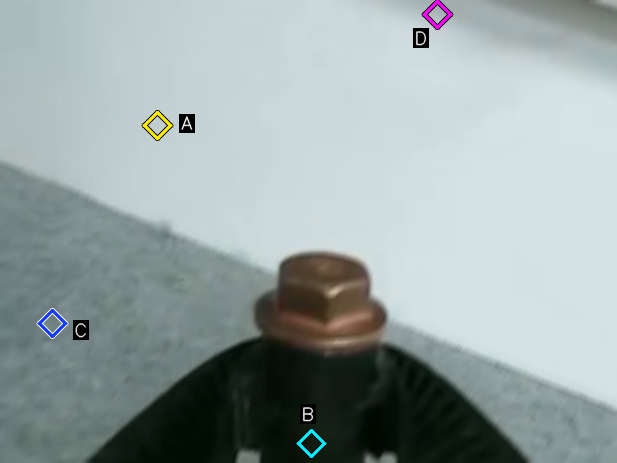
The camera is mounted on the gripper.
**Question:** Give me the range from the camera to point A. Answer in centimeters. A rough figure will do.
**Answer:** 52

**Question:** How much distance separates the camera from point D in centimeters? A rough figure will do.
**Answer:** 43

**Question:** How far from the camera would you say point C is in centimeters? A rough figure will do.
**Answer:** 39

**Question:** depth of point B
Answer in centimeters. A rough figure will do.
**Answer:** 11

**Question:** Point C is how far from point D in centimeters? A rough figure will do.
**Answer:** 29

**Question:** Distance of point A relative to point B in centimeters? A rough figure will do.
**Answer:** 44

